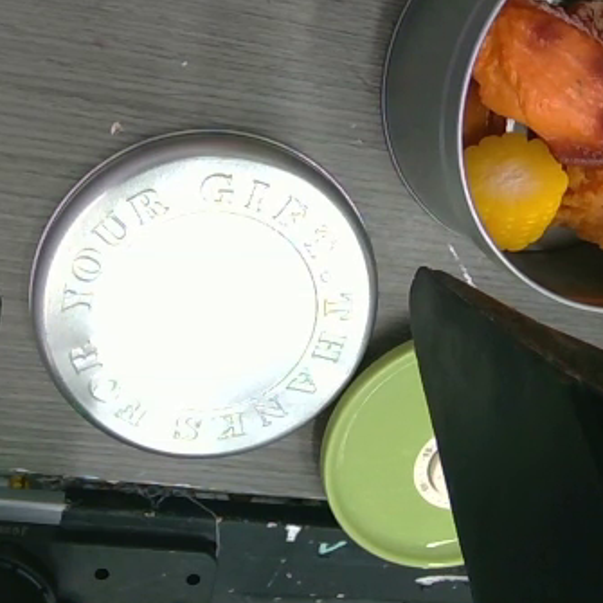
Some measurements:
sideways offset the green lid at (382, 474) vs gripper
Right: 74 millimetres.
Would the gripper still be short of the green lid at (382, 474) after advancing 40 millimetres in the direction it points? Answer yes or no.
No.
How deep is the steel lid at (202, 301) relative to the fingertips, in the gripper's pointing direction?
56 millimetres.
